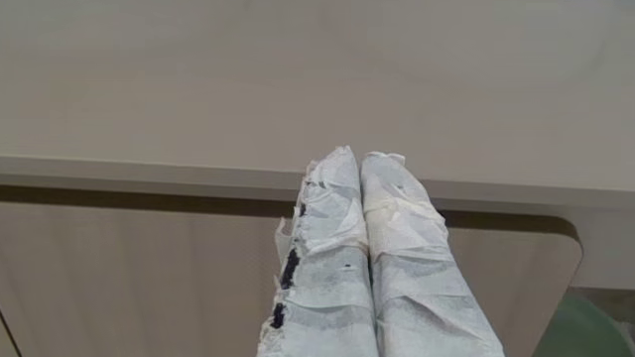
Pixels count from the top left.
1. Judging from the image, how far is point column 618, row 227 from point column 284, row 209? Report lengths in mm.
approximately 210 mm
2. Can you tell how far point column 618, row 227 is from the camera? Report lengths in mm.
approximately 409 mm
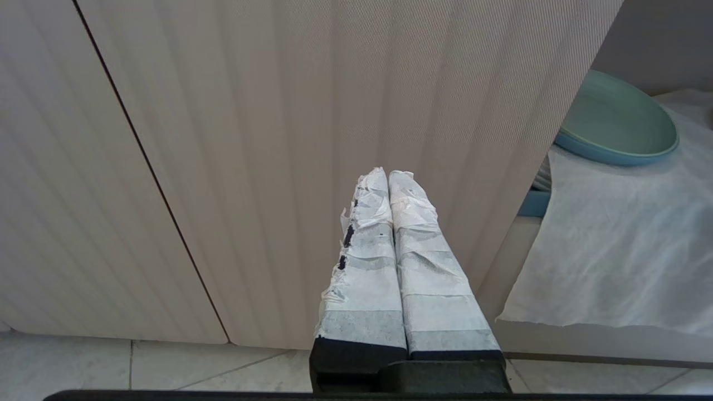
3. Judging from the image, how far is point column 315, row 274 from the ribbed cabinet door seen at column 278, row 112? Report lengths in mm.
approximately 250 mm
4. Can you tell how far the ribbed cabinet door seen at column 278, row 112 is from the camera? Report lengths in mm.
approximately 328 mm
